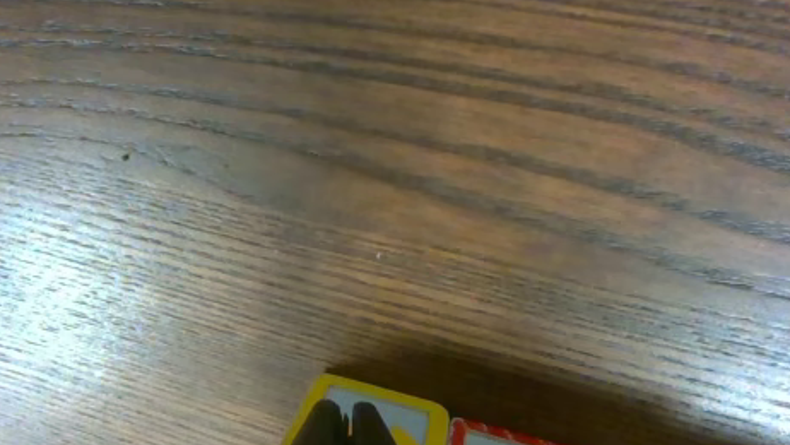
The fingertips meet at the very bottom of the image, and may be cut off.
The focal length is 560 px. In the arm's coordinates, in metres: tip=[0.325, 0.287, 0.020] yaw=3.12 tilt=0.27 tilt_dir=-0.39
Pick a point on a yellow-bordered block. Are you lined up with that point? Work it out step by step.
Yellow-bordered block: at (418, 418)
Where the gripper would land: (374, 347)
Gap right in the image ≈ 0.010 m
Gap up in the image ≈ -0.011 m
Image right, in the arm's axes = (cos(yaw), sin(yaw)) = (cos(3.12), sin(3.12)) = (-1.000, 0.022)
Image up, in the arm's axes = (-sin(yaw), cos(yaw)) = (-0.022, -1.000)
Move = gap right · image right + gap up · image up = 0.010 · (-1.000, 0.022) + (-0.011) · (-0.022, -1.000) = (-0.010, 0.011) m
Goal = tip + move = (0.325, 0.287) + (-0.010, 0.011) = (0.315, 0.298) m
Distance to move = √((-0.010)² + 0.011²) = 0.015 m
Lined up (within 0.02 m)? 0.015 < 0.02, so yes
